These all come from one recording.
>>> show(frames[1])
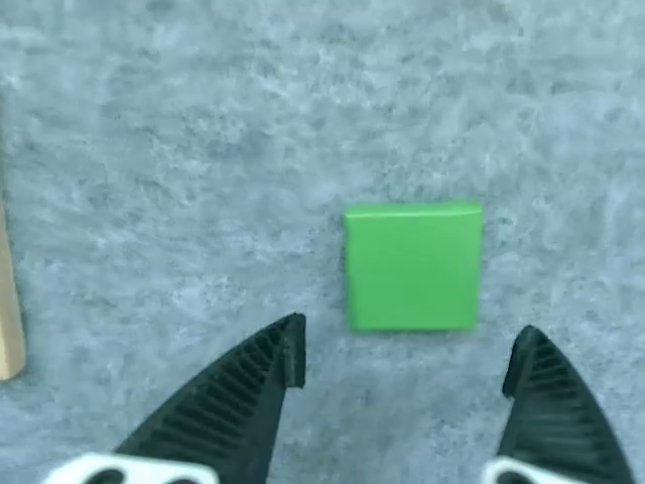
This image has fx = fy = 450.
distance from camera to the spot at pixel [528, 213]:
4.8 inches.
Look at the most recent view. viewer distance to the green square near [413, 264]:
4.6 inches.
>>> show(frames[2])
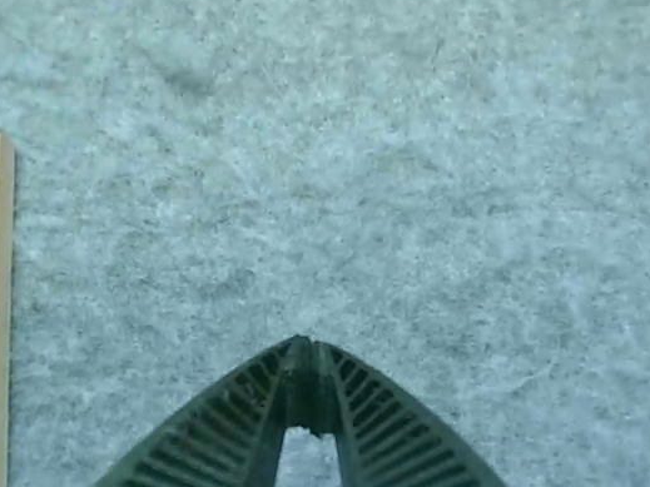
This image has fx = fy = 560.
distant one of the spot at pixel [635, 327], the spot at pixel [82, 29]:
The spot at pixel [82, 29].
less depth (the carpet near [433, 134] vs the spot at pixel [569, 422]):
The spot at pixel [569, 422].
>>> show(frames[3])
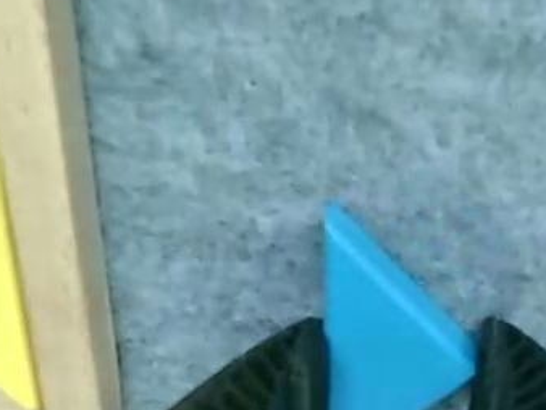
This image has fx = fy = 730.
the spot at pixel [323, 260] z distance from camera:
4.5 inches.
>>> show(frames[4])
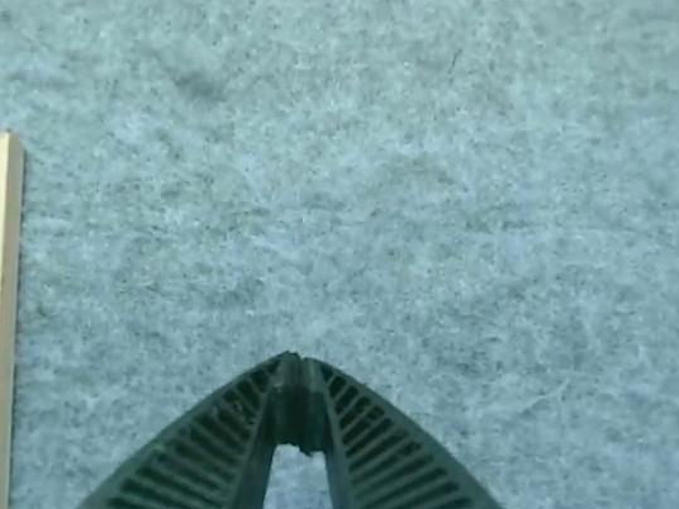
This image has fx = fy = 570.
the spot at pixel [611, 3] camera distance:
7.6 inches.
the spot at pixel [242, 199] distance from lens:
6.8 inches.
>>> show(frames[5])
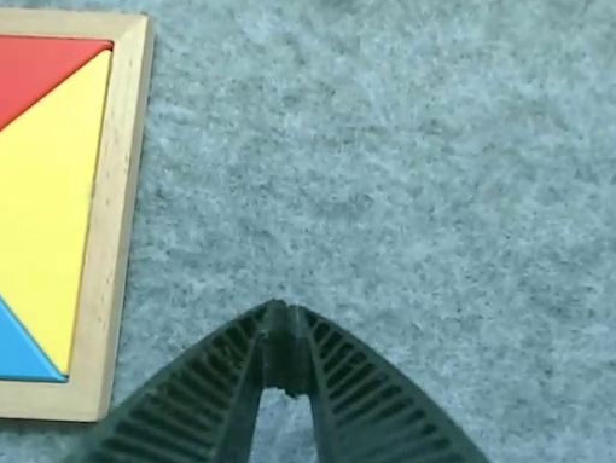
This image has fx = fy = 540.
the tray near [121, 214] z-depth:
6.1 inches.
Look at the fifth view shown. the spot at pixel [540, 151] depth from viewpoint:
6.4 inches.
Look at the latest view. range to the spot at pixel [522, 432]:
5.9 inches.
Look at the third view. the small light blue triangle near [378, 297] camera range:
4.1 inches.
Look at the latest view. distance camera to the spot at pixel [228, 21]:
6.8 inches.
